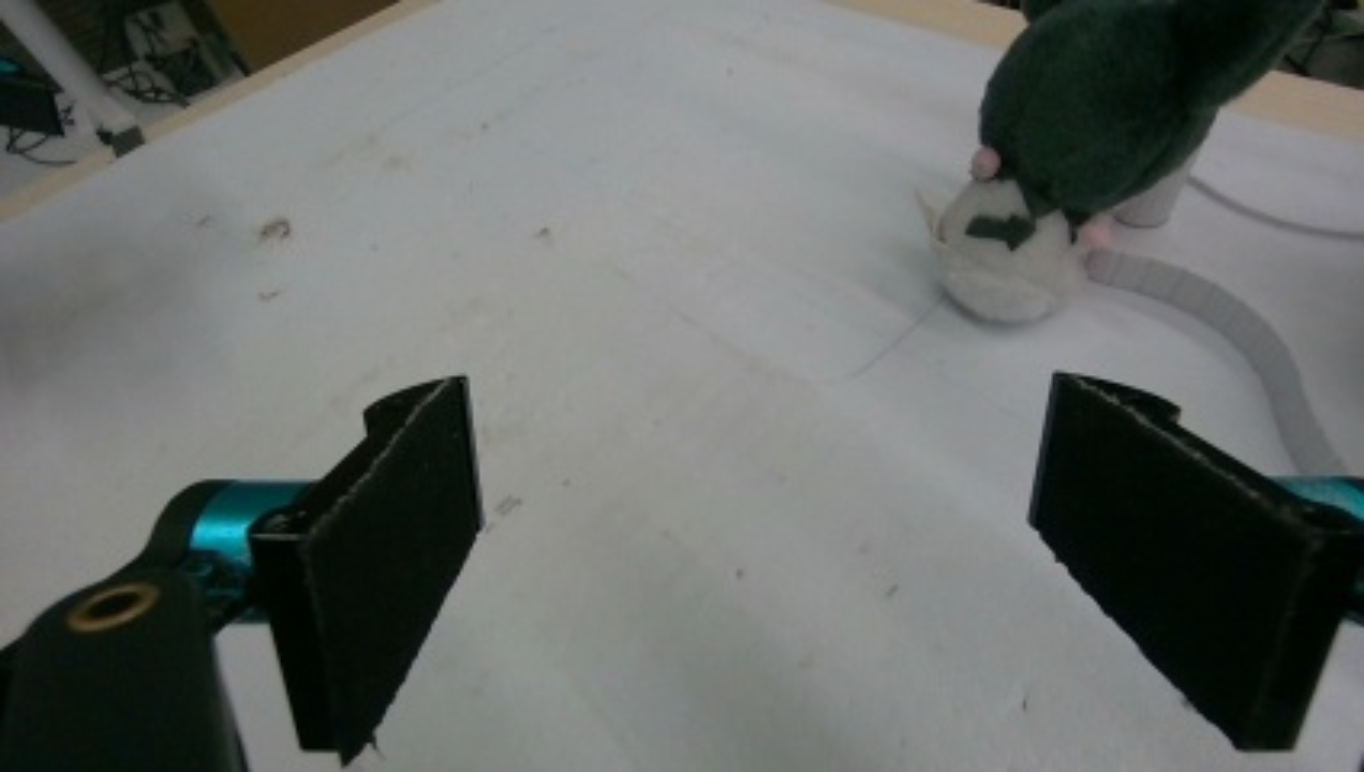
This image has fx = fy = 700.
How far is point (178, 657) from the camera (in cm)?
5.3
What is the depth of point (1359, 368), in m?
0.209
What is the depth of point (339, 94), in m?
0.460
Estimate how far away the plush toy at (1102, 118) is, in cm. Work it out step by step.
Actual span ~ 5.9 cm
Opposite edges: (1017, 43), (1166, 175)
Apparent span = sqrt((1166 - 1017)**2 + (175 - 43)**2) = 199 px
Depth = focal length * actual span / apparent span = 700 * 5.9 / 199 = 20.8 cm
